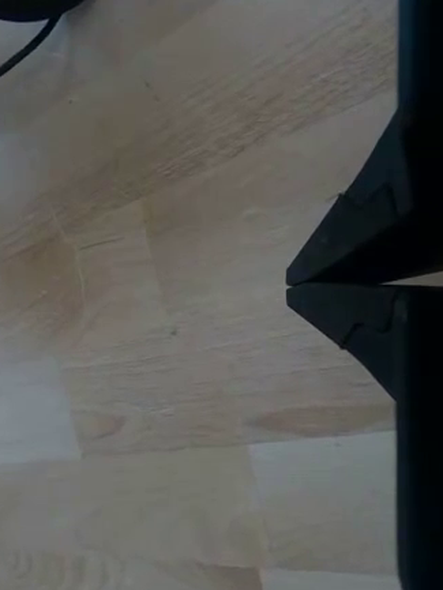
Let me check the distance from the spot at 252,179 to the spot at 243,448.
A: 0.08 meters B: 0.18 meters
A

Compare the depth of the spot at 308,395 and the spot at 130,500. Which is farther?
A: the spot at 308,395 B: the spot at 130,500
B

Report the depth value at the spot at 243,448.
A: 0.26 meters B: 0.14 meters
B

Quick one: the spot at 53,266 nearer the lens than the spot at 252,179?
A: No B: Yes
A

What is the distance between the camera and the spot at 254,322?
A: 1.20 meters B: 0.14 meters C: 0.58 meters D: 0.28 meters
B

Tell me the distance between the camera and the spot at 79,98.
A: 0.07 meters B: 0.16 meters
B

